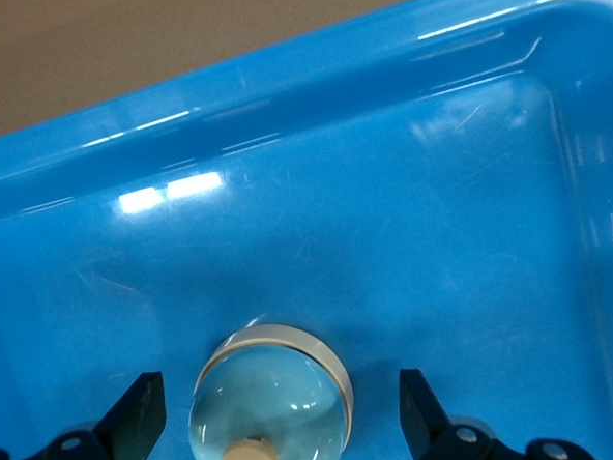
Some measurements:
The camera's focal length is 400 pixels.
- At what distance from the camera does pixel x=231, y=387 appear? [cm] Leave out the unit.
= 13.9
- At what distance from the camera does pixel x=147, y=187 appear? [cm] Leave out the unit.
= 16.1
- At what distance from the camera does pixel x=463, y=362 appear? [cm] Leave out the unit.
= 15.5
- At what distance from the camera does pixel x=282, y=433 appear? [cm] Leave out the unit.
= 13.3
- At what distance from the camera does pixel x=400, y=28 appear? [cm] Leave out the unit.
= 11.1
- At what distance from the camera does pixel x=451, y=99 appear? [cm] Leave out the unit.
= 14.1
